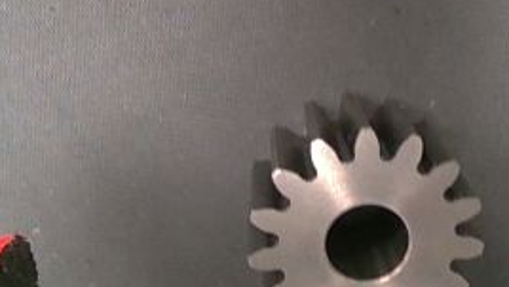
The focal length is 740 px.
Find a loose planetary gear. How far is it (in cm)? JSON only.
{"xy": [363, 242], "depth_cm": 13.8}
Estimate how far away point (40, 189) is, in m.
0.140
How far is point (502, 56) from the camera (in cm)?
14.1
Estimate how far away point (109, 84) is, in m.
0.136
